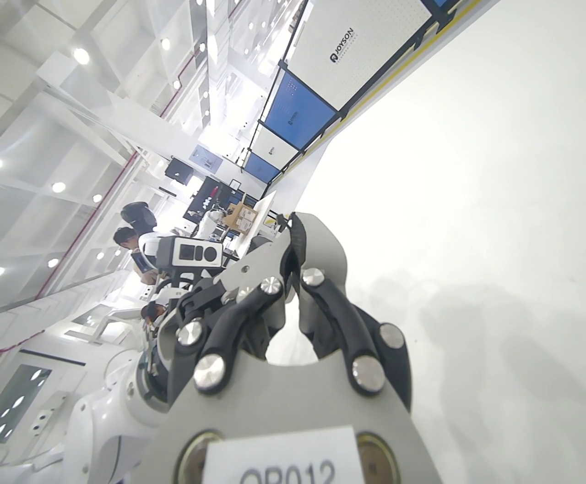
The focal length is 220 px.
Prompt: For the spot at 472,288 and the spot at 262,92, which is farther from the camera?
Response: Ranking the spot at 472,288 and the spot at 262,92 by depth, the farther comes out as the spot at 262,92.

Prompt: is the spot at 103,272 nearer to camera compared to the spot at 166,144
Return a boolean.
Response: False

Prompt: Measured from the camera, is the spot at 171,74 farther than the spot at 393,166? Return a boolean.
Response: True

Prompt: What's the spatial distance between the spot at 103,272 and the spot at 171,74?
Response: As the crow flies, the spot at 103,272 to the spot at 171,74 is 5.89 metres.

